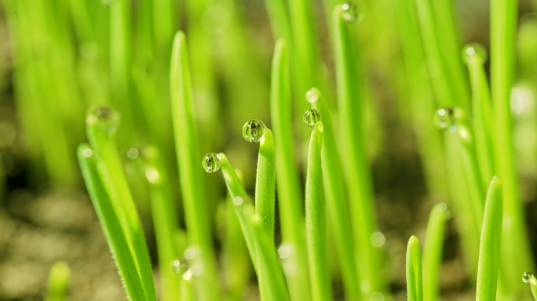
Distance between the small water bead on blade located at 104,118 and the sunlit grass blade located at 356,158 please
Close to 1.8 cm.
